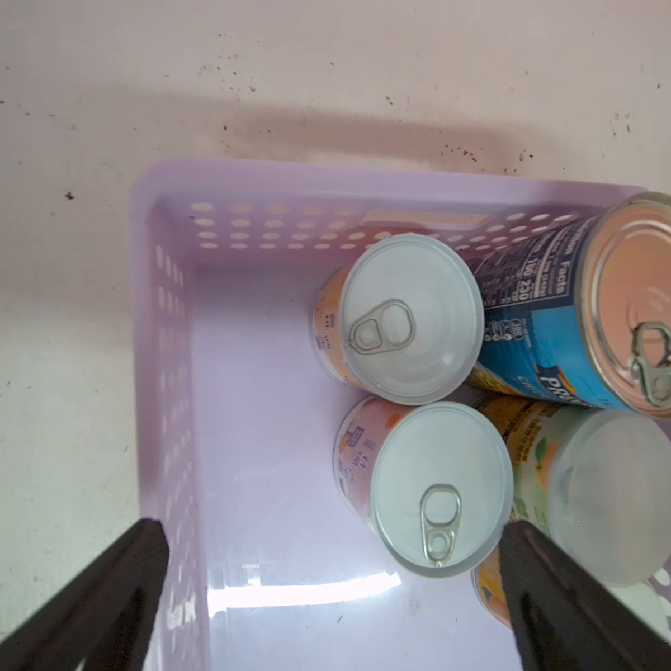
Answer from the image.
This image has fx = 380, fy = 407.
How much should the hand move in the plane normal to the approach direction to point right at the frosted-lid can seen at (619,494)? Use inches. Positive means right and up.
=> 5.2, -2.0
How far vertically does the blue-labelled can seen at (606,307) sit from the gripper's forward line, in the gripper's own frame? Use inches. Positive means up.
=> 1.2
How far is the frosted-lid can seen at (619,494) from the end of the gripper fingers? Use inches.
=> 6.0
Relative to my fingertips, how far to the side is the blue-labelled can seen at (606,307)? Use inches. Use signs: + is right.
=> 4.2
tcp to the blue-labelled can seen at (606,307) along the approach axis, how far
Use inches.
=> 2.8
